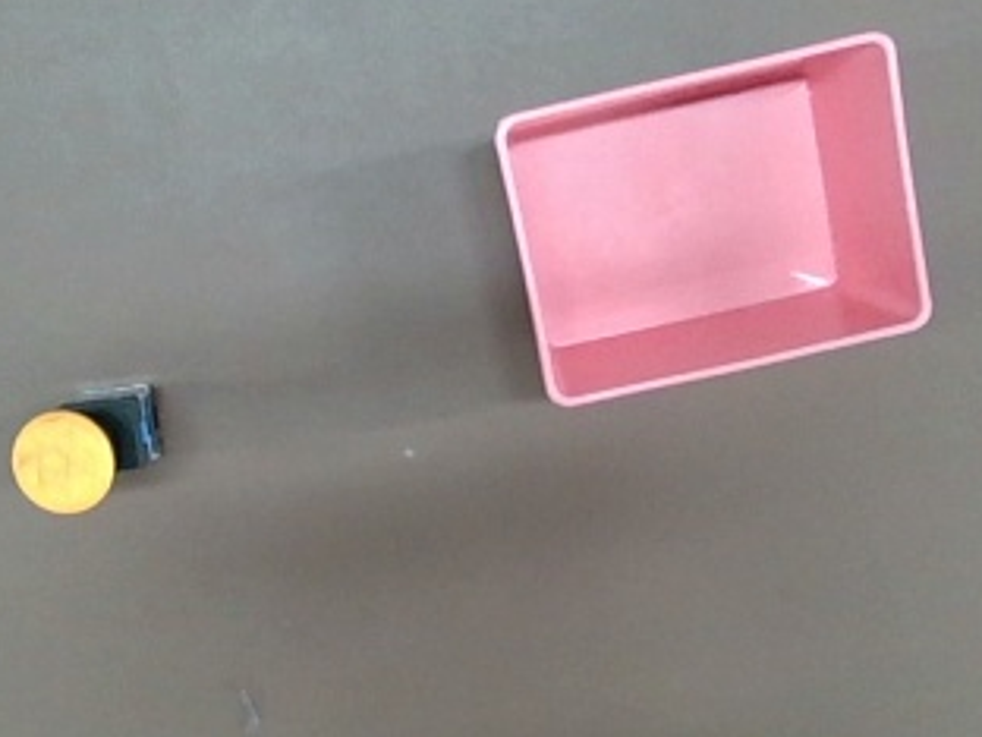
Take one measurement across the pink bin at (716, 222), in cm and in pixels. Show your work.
Actual size ≈ 15.1 cm
Opposite edges: (523, 264), (907, 179)
Apparent size = √((907 − 523)² + (264 − 179)²) = 393 px
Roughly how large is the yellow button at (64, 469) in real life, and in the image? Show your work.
Actual size ≈ 3.7 cm
Opposite edges: (64, 411), (64, 511)
Apparent size = 511 − 411 = 100 px
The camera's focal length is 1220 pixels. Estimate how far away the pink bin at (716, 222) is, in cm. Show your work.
Distance from the camera = focal length × actual size / apparent size = 1220 × 15.1 / 393 = 46.9 cm
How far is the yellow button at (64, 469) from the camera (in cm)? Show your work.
Distance from the camera = focal length × actual size / apparent size = 1220 × 3.7 / 100 = 45.1 cm
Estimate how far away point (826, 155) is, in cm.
49.5
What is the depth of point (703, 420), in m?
0.524
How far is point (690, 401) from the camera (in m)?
0.523
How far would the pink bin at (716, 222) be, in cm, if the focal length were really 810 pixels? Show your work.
Distance from the camera = focal length × actual size / apparent size = 810 × 15.1 / 393 = 31.1 cm
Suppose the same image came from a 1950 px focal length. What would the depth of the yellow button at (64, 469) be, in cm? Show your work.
Distance from the camera = focal length × actual size / apparent size = 1950 × 3.7 / 100 = 72.2 cm
